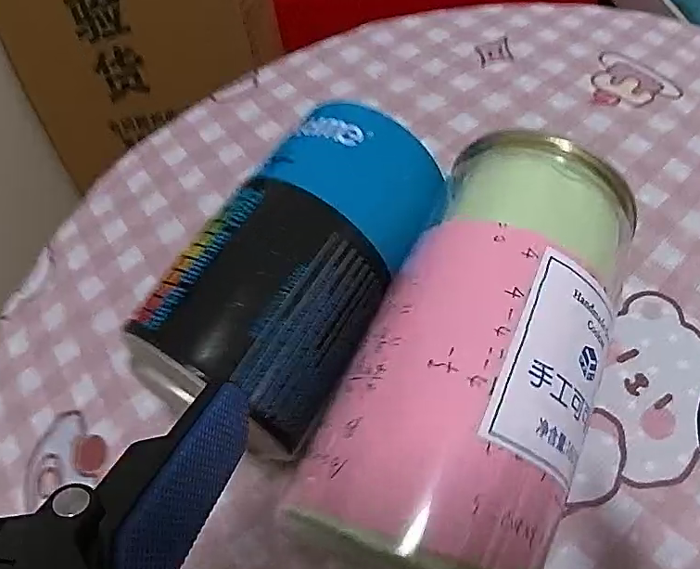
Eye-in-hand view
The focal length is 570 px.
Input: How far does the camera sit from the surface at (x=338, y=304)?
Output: 16.5 cm.
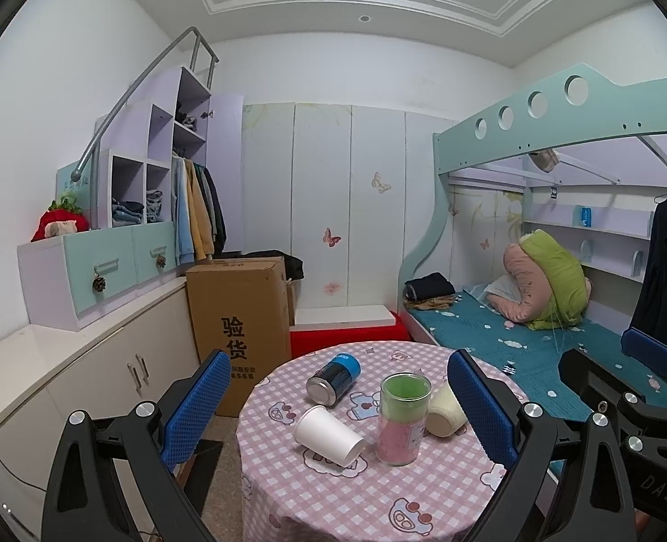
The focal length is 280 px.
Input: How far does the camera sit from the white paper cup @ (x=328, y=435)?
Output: 33.3 cm.
